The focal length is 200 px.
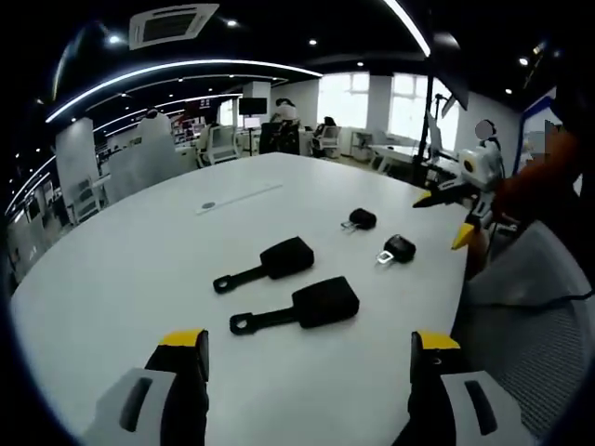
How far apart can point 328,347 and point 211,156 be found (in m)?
2.647

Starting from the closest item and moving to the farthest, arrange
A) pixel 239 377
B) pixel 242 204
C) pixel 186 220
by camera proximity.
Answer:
pixel 239 377
pixel 186 220
pixel 242 204

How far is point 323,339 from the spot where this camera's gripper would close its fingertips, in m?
0.108

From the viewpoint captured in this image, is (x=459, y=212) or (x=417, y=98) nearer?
(x=459, y=212)

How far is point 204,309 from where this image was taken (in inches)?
8.93

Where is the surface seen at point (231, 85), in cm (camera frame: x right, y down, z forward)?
(-255.3, -524.8, 498.7)

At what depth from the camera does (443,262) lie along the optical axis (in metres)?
0.312

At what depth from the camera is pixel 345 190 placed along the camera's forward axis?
596mm

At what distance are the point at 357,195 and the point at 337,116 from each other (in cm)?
529.4

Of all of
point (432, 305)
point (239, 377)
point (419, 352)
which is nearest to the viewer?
point (419, 352)

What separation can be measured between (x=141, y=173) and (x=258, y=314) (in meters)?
1.250

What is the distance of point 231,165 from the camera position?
33.58 inches

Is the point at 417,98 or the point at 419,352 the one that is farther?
the point at 417,98

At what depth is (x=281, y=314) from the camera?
22.8 centimetres

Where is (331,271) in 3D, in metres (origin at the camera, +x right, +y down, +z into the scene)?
(0.040, 0.054, 0.297)

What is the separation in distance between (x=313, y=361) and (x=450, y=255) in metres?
0.342

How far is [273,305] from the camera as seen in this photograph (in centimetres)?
24.4

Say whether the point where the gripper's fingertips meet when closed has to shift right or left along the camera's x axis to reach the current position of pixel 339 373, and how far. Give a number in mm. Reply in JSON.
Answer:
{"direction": "right", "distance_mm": 33}

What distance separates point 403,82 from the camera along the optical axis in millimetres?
3199

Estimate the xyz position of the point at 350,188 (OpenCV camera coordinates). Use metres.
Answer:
(0.145, -0.159, 0.617)

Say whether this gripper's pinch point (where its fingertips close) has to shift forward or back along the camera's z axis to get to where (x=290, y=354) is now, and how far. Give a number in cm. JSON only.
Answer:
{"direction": "forward", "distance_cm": 7.2}

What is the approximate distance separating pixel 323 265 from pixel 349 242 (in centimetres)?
8.0

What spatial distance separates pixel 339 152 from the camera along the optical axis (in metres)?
4.344

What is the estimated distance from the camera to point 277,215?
44.3 cm

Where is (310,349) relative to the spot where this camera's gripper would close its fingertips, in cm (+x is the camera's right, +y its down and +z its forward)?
(0.3, 6.7, 7.8)

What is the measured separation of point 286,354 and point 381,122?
514.3 centimetres

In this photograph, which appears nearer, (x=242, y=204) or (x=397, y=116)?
(x=242, y=204)
